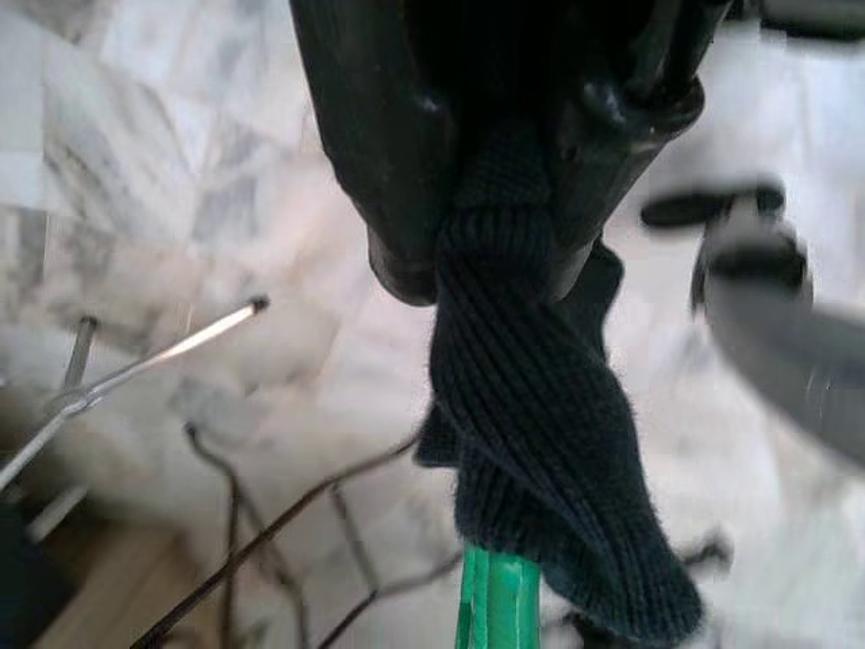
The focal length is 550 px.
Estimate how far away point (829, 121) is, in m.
0.72
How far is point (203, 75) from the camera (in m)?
0.88
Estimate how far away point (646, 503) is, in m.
0.06
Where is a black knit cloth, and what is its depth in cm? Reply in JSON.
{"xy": [530, 419], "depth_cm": 5.6}
